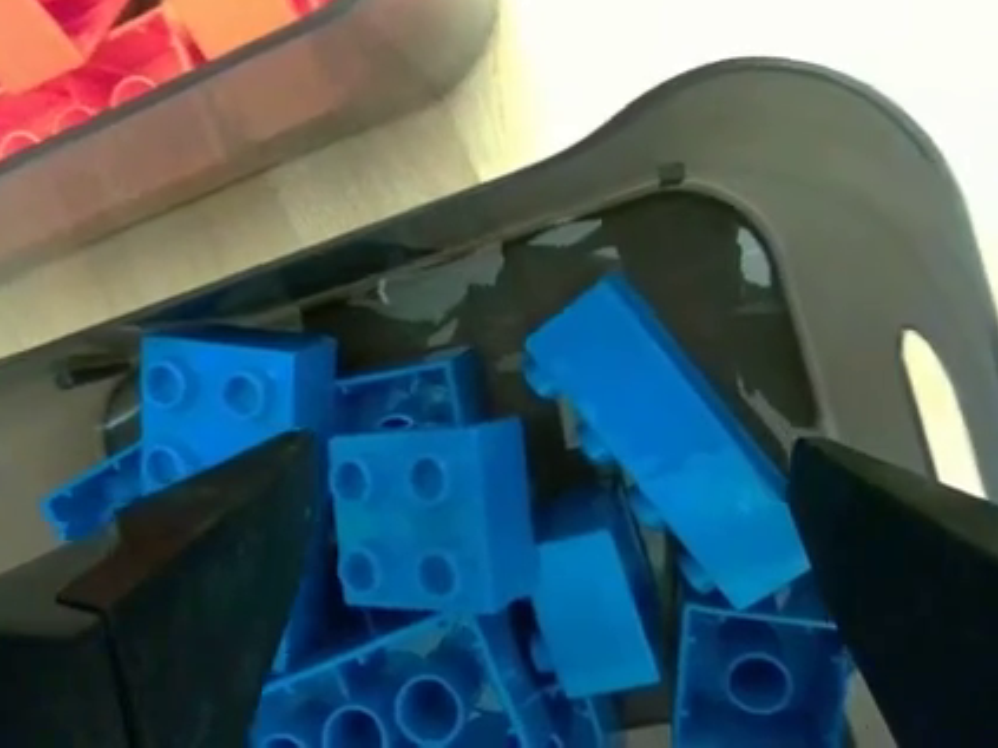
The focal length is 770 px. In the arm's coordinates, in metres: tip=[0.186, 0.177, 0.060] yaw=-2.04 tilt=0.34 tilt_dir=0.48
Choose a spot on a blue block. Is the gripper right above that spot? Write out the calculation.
Blue block: at (428, 484)
Spot straight below the gripper: (599, 404)
Offset right in the image: about -0.028 m
Offset up in the image: about -0.012 m
Image right, in the arm's axes = (cos(yaw), sin(yaw)) = (cos(-2.04), sin(-2.04)) = (-0.452, -0.892)
Image up, in the arm's axes = (-sin(yaw), cos(yaw)) = (0.892, -0.452)
Move = offset right * image right + offset up * image up = -0.028 * (-0.452, -0.892) + (-0.012) * (0.892, -0.452) = (0.002, 0.030) m
New position = tip + move = (0.186, 0.177) + (0.002, 0.030) = (0.188, 0.207) m
Length of the move = sqrt(0.002^2 + 0.030^2) = 0.030 m
Lined up (within 0.02 m)? 0.030 >= 0.02, so no
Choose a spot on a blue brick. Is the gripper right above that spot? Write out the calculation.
Blue brick: at (595, 586)
Spot straight below the gripper: (599, 404)
Offset right in the image: about 0.000 m
Offset up in the image: about -0.036 m
Image right, in the arm's axes = (cos(yaw), sin(yaw)) = (cos(-2.04), sin(-2.04)) = (-0.452, -0.892)
Image up, in the arm's axes = (-sin(yaw), cos(yaw)) = (0.892, -0.452)
Move = offset right * image right + offset up * image up = 0.000 * (-0.452, -0.892) + (-0.036) * (0.892, -0.452) = (-0.032, 0.016) m
New position = tip + move = (0.186, 0.177) + (-0.032, 0.016) = (0.154, 0.193) m
Length of the move = sqrt((-0.032)^2 + 0.016^2) = 0.036 m
Lined up (within 0.02 m)? 0.036 >= 0.02, so no
